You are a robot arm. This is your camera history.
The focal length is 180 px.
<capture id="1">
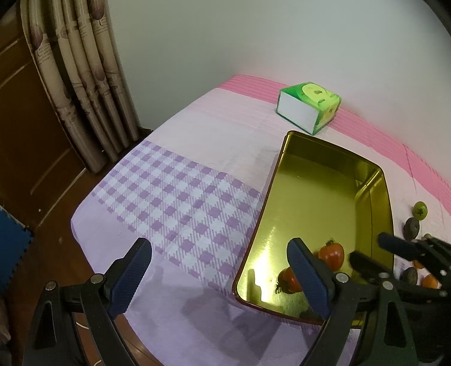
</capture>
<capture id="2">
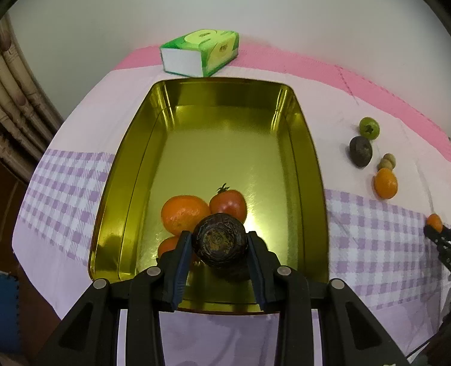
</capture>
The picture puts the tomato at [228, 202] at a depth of 6 inches.
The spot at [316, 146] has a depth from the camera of 8 inches.
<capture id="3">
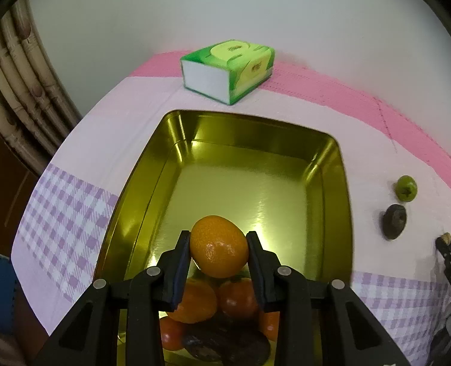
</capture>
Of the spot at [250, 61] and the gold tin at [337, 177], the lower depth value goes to the gold tin at [337, 177].
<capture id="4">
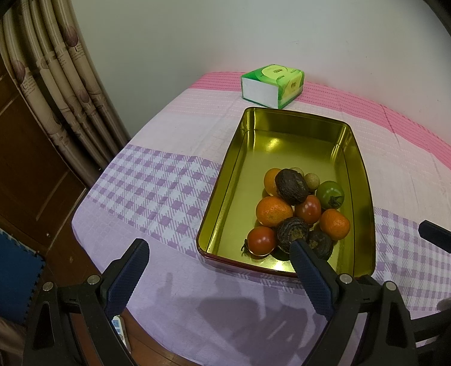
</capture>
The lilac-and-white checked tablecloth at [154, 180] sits 11 inches from the camera.
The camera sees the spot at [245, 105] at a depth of 15 inches.
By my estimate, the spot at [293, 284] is 6 inches from the camera.
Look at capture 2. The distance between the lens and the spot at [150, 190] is 7 inches.
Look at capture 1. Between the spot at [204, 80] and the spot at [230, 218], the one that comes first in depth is the spot at [230, 218].
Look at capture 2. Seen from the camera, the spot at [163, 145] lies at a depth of 8 inches.
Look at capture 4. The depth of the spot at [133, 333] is 20 inches.
